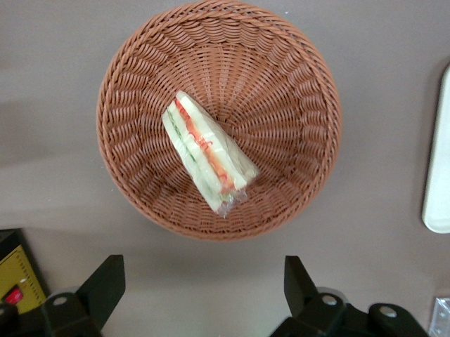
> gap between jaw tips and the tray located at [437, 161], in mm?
395 mm
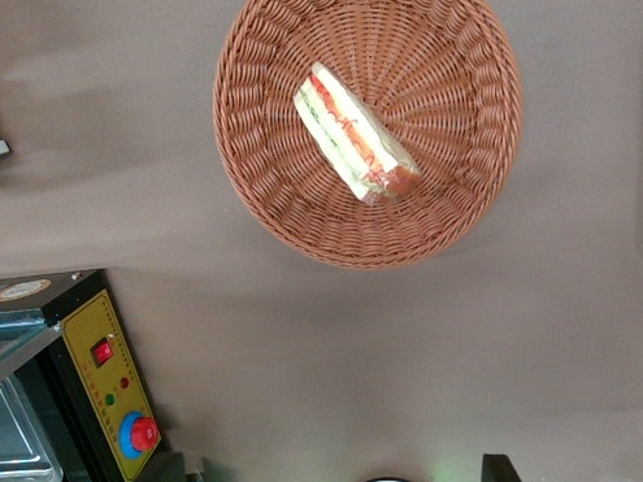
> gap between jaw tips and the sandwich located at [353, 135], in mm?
340 mm
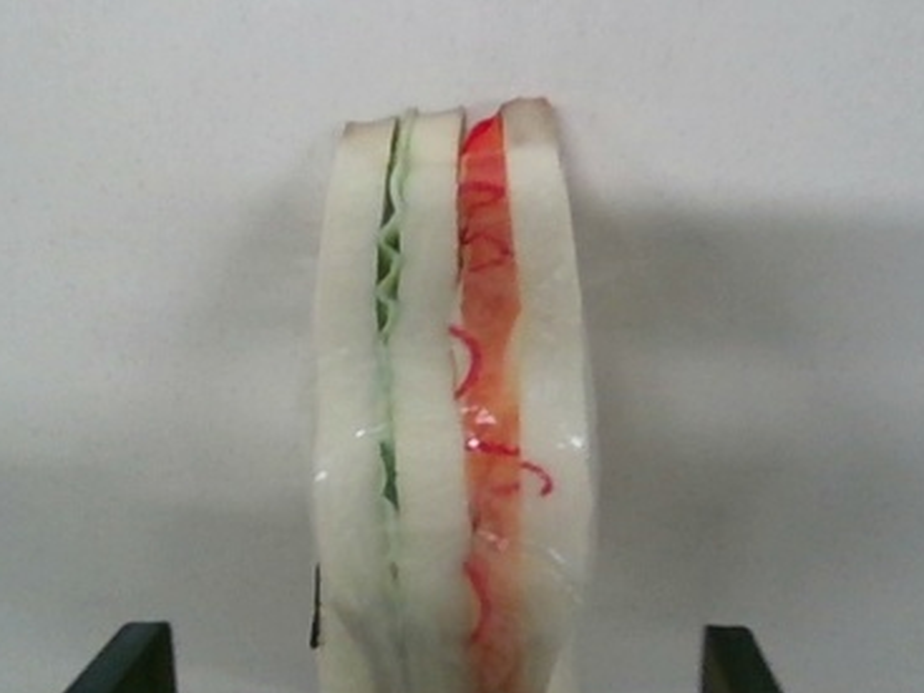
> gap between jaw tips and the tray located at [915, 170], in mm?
146 mm
